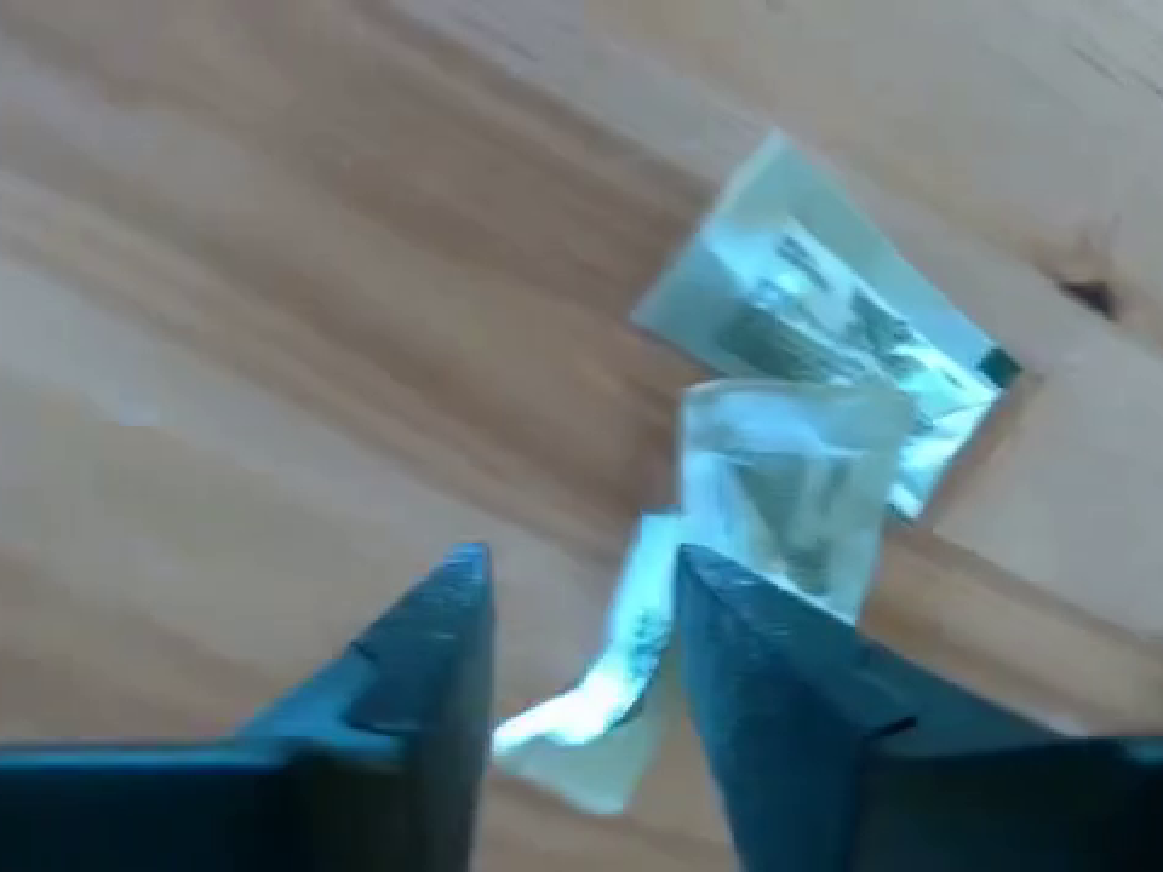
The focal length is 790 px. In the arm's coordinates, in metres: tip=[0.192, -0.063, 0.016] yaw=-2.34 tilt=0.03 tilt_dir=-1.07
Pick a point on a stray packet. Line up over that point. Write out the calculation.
Stray packet: pixel (788, 299)
Spot straight below the gripper: (576, 482)
Gap right in the image ≈ 0.033 m
Gap up in the image ≈ 0.033 m
Image right, in the arm's axes = (cos(yaw), sin(yaw)) = (cos(-2.34), sin(-2.34)) = (-0.696, -0.718)
Image up, in the arm's axes = (-sin(yaw), cos(yaw)) = (0.718, -0.696)
Move = gap right · image right + gap up · image up = 0.033 · (-0.696, -0.718) + 0.033 · (0.718, -0.696) = (0.001, -0.047) m
New position = tip + move = (0.192, -0.063) + (0.001, -0.047) = (0.193, -0.110) m
Distance to move = √(0.001² + (-0.047)²) = 0.047 m
Lined up before the move (within 0.02 m)? 0.047 ≥ 0.02, so no
